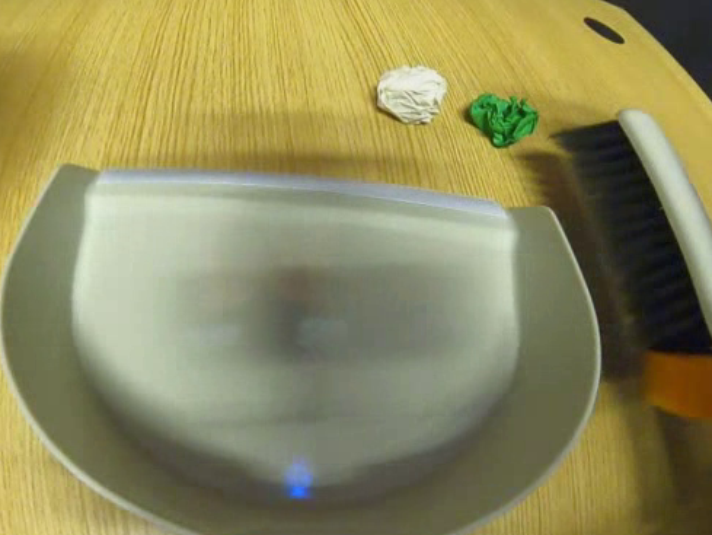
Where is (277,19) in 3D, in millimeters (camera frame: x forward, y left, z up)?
(304, 52, 216)

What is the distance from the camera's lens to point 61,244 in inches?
5.63

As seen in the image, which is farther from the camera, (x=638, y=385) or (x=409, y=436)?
(x=638, y=385)

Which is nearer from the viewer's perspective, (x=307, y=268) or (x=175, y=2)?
(x=307, y=268)

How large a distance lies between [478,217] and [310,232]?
0.068m

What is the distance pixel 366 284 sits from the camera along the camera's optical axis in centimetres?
17.0

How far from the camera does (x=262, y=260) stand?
16.6 centimetres

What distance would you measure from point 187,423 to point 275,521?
0.156 feet

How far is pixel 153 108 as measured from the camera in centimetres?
24.9

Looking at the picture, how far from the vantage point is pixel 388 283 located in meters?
0.172

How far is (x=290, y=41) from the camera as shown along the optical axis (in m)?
0.294

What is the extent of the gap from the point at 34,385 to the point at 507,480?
0.464 ft

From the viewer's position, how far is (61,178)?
0.146 m

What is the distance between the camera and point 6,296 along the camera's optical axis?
110 millimetres

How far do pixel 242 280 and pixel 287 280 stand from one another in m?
0.016

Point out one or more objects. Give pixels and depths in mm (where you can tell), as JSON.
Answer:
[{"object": "grey dustpan", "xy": [303, 322], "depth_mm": 161}, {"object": "wooden desktop", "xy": [200, 44], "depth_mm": 279}, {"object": "green crumpled scrap", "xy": [503, 118], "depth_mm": 271}, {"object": "small broom", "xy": [666, 233]}, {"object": "white paper wad", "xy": [412, 94]}]

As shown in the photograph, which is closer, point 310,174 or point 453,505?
point 453,505

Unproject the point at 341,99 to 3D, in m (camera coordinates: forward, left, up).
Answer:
(0.275, 0.007, 0.120)
